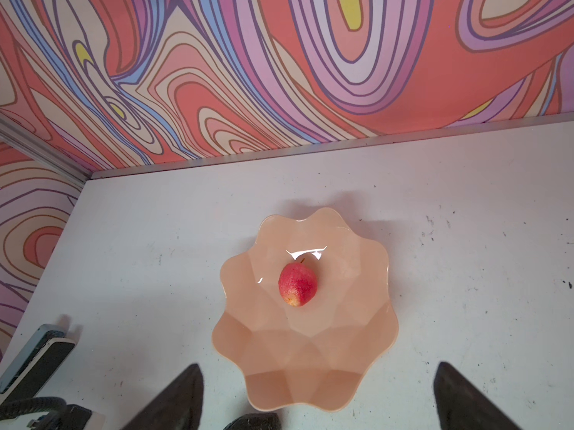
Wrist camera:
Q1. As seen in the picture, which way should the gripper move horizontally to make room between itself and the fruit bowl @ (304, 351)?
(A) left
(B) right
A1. B

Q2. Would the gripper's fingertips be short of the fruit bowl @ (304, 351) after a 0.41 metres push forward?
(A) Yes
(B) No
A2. B

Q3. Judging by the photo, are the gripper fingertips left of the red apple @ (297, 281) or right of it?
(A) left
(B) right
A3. B

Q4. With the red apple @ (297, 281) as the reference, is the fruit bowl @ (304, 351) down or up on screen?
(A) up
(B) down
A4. B

